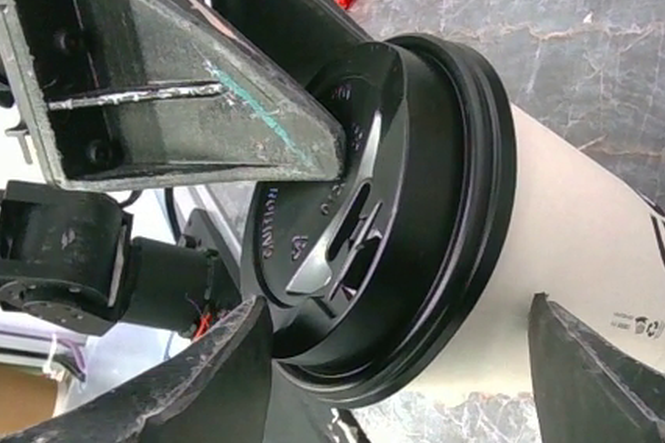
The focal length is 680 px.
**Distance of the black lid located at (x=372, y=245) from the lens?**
Estimated at 13.4 centimetres.

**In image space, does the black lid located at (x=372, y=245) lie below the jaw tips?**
No.

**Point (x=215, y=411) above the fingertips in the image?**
No.

